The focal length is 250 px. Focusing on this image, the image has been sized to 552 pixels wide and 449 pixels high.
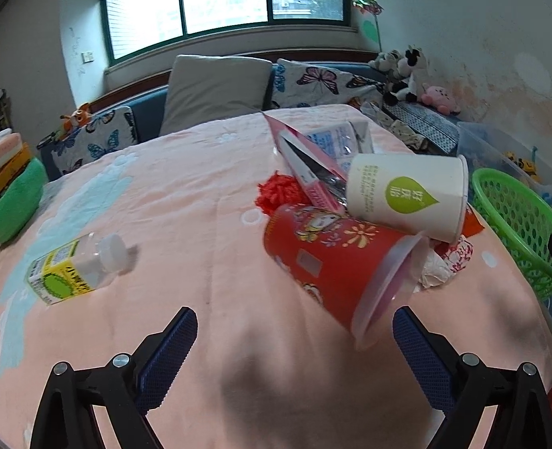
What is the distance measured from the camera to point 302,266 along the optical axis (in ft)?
0.544

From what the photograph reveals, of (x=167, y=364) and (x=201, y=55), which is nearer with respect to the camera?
(x=167, y=364)

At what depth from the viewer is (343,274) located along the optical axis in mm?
138

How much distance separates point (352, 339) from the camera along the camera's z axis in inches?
6.53

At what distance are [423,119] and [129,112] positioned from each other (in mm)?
1479

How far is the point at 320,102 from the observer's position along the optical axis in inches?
43.09

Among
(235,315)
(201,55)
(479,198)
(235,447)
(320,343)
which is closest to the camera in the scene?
(235,447)

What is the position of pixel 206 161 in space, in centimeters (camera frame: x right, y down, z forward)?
(-11.8, -10.7, 39.8)

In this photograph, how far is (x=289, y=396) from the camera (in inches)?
5.46

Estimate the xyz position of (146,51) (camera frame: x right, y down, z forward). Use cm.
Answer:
(-103.6, -136.5, 137.6)

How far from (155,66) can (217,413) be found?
2086 millimetres

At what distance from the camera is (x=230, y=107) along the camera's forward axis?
1.054 m

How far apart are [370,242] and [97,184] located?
529mm

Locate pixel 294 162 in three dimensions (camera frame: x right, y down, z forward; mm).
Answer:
(16, -53, 209)

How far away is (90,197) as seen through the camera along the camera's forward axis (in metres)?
0.384

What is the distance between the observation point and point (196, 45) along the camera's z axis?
56.23 inches

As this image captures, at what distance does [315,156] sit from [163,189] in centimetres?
25.6

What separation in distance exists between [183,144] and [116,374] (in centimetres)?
49.4

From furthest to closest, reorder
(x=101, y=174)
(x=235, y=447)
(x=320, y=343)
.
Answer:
(x=101, y=174) > (x=320, y=343) > (x=235, y=447)

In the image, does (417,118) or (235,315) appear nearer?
(235,315)

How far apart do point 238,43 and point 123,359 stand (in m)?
2.025

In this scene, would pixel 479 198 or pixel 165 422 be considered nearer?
pixel 165 422

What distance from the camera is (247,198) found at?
30.8cm
